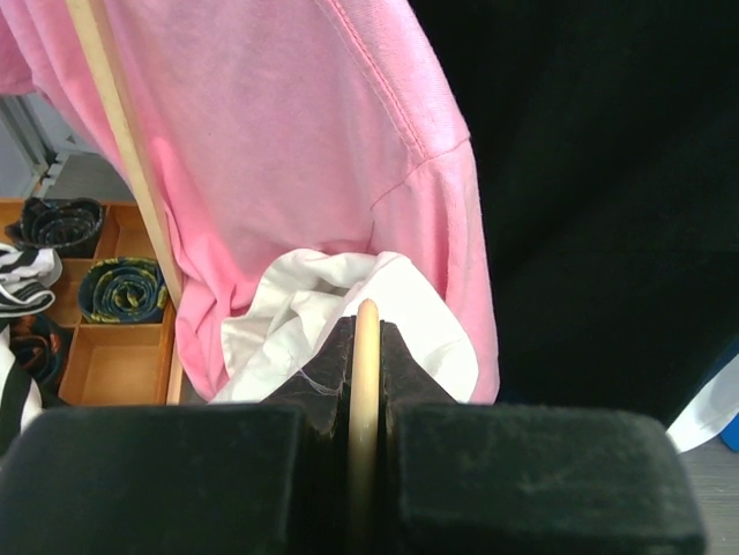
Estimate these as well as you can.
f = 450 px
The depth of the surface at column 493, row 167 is 23.0 centimeters.
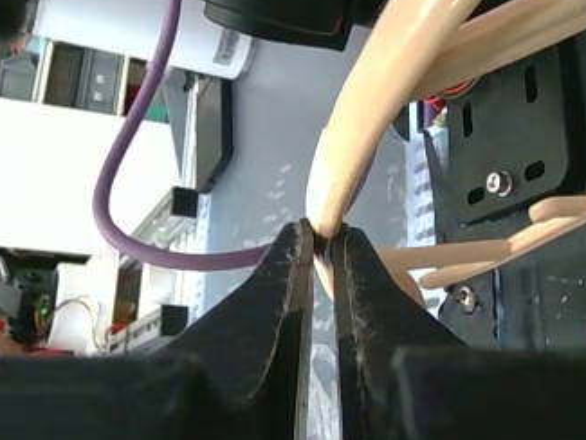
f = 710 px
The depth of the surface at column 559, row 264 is 25.1 centimeters.
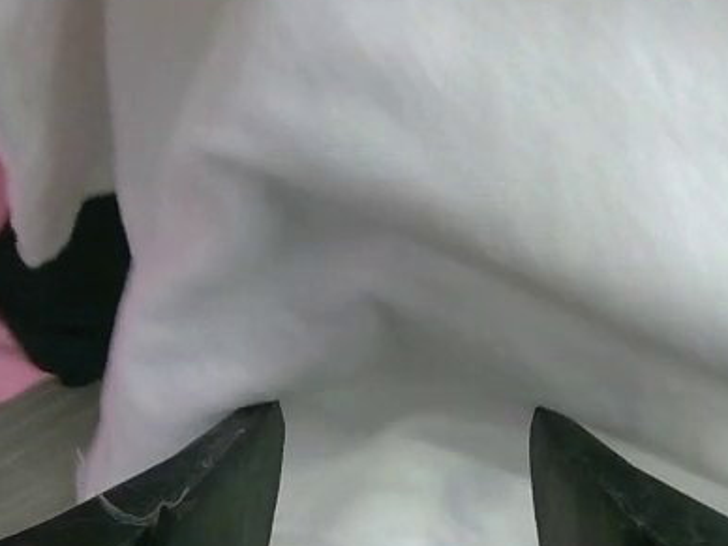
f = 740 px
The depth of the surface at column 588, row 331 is 12.4 centimeters.
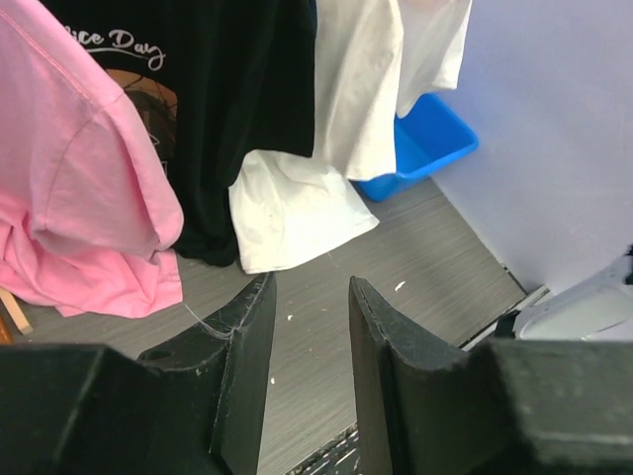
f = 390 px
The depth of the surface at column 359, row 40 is 47.3 centimeters.
